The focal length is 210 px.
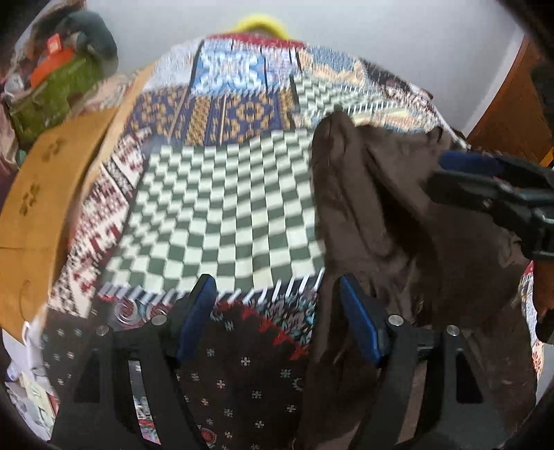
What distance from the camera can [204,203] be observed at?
0.681 feet

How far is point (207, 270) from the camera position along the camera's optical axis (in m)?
0.159

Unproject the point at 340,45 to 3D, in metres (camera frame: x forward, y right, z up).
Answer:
(0.902, 0.378, 1.064)

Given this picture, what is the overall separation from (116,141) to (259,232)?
0.265 metres

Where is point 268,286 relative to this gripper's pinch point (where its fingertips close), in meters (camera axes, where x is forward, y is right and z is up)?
(0.011, -0.006, -0.008)

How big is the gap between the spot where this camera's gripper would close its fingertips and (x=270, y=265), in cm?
2.2

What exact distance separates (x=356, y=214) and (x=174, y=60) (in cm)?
45.1

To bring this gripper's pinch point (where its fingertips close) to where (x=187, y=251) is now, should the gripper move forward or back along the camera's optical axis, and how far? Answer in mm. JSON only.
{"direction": "forward", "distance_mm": 37}

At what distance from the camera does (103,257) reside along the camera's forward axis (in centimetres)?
14.6

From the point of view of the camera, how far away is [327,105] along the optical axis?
29.6 cm

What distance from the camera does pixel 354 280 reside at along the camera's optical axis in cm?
10.3

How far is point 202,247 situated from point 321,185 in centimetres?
11.2

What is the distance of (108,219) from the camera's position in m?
0.173

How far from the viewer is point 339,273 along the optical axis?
0.125 meters

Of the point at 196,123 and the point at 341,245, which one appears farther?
the point at 196,123

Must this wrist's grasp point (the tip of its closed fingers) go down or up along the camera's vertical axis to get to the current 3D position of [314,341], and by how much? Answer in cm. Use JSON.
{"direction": "down", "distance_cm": 3.5}

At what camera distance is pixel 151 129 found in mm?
239

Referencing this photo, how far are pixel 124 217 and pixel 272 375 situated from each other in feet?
0.660

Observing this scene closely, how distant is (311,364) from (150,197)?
0.218 m

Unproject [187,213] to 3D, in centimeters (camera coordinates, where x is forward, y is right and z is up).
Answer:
(19.4, -8.7, 1.0)

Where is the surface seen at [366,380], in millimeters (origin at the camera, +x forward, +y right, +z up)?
(83, 48, -84)

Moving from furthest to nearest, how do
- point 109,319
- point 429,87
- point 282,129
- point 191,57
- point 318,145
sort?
point 429,87
point 191,57
point 282,129
point 318,145
point 109,319

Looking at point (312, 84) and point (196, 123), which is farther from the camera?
point (312, 84)

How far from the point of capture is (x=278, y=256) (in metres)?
0.154

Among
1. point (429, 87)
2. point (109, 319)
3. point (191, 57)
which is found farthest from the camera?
point (429, 87)

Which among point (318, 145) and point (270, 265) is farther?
point (318, 145)

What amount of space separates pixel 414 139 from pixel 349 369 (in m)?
0.249
